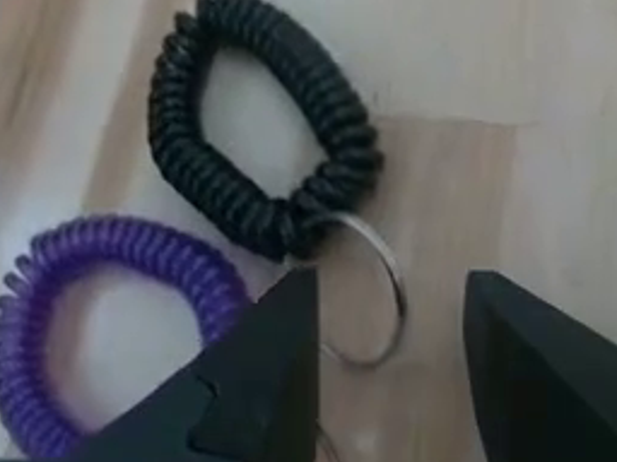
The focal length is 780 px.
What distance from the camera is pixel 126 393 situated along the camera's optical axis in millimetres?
139

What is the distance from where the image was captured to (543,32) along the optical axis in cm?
12.7

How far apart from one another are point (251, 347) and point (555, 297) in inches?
2.17

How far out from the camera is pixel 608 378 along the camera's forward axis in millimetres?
73

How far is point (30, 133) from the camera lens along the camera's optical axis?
16.4 centimetres

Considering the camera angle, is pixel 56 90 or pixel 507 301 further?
pixel 56 90

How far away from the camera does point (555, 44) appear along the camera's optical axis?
12.6 cm

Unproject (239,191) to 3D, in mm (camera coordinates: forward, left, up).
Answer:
(132, 12, 7)

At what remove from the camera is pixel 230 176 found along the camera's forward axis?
0.440 feet

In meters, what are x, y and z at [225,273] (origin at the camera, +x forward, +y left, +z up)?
(0.136, 0.014, -0.007)

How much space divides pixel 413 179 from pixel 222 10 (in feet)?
0.159

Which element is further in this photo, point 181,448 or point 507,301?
point 507,301

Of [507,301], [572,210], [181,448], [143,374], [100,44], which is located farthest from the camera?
[100,44]

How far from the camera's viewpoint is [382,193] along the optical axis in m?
0.131

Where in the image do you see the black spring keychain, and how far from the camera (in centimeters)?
(261, 123), 14.3 centimeters

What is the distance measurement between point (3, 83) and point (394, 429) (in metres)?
0.113

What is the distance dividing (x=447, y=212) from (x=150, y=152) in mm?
55

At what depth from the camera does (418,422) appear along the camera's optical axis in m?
0.119
